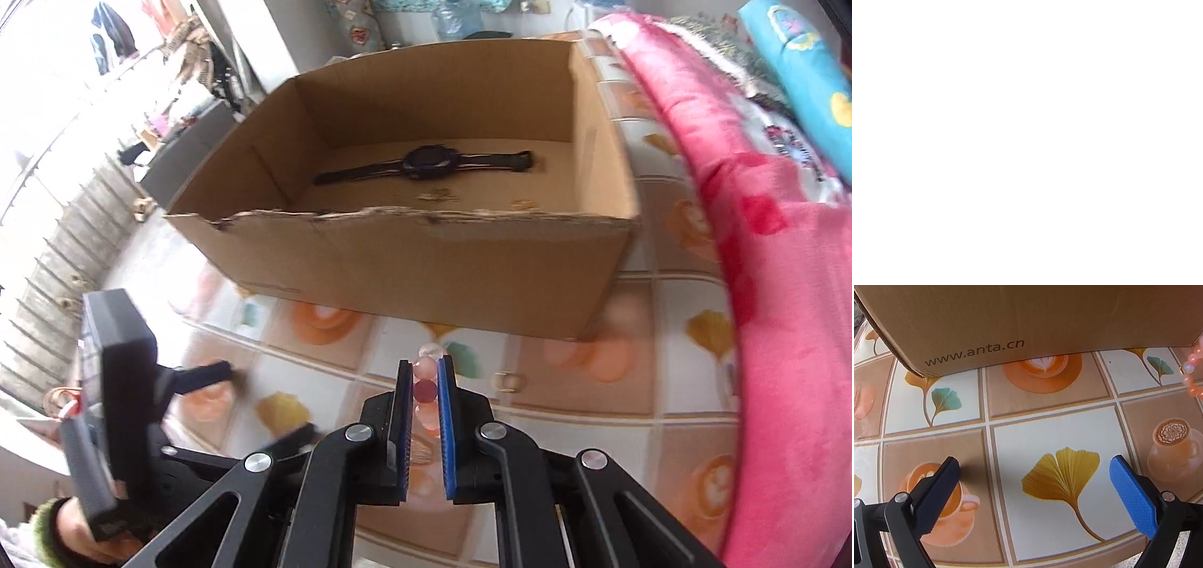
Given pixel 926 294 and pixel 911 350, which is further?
pixel 911 350

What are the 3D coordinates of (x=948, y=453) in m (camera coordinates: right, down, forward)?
(-0.055, 0.019, 0.121)

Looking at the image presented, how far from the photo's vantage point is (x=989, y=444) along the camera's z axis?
123 mm

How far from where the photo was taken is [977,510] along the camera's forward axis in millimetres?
109

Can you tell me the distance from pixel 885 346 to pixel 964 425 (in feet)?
0.52

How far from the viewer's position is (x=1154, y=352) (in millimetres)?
144

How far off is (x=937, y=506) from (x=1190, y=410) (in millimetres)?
203

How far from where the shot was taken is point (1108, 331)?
11.7 cm

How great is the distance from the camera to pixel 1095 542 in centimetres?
9.9

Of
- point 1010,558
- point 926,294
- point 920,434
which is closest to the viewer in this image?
point 926,294

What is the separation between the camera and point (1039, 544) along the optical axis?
0.10 m

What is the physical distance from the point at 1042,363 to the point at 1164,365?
11.9 centimetres

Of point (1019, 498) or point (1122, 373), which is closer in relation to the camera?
point (1019, 498)

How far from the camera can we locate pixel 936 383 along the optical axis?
140 mm

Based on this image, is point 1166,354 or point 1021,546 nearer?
point 1021,546

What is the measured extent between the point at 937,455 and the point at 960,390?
0.05 meters

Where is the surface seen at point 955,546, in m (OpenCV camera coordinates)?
(-0.049, 0.081, 0.100)

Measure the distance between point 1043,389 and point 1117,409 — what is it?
0.06m

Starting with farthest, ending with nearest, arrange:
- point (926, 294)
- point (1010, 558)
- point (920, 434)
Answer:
point (920, 434) > point (1010, 558) > point (926, 294)

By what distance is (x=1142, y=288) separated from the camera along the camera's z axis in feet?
0.25

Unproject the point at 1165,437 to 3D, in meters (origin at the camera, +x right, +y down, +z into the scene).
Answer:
(0.105, 0.011, 0.119)

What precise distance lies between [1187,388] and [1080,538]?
6.37 inches

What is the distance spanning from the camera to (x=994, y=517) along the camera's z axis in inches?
4.24
